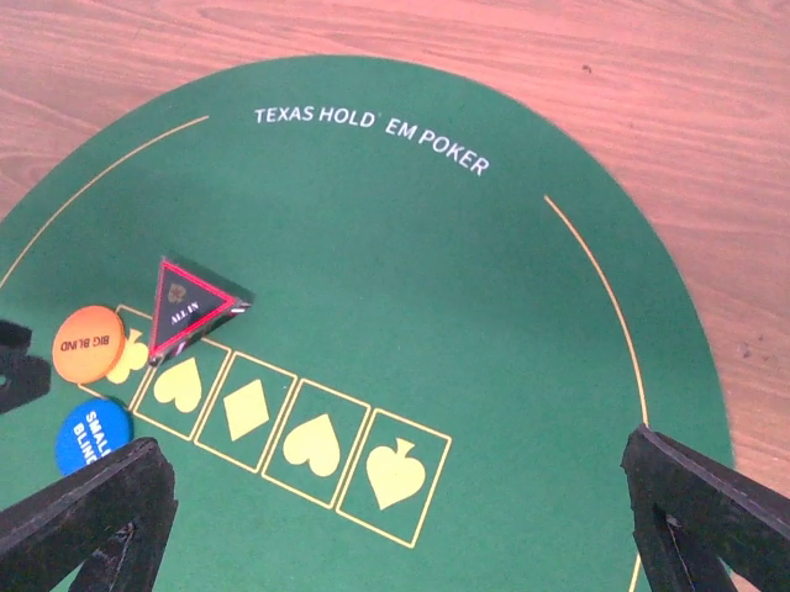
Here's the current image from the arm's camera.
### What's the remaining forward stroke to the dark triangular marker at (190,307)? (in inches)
7.1 in

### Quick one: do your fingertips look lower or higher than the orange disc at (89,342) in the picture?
lower

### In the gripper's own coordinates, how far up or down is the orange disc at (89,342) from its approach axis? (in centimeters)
down 8.5 cm

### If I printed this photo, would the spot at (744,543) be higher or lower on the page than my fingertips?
lower

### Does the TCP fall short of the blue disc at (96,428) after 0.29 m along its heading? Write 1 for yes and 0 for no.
0

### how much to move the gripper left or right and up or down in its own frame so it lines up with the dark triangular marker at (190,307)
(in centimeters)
left 12.2 cm / down 5.9 cm

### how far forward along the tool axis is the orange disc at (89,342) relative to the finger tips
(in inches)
7.2 in

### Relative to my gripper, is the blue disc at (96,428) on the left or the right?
left

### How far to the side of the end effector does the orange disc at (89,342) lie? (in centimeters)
left 19.2 cm

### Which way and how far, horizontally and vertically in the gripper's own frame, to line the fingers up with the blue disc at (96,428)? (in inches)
left 6.9 in / down 4.7 in

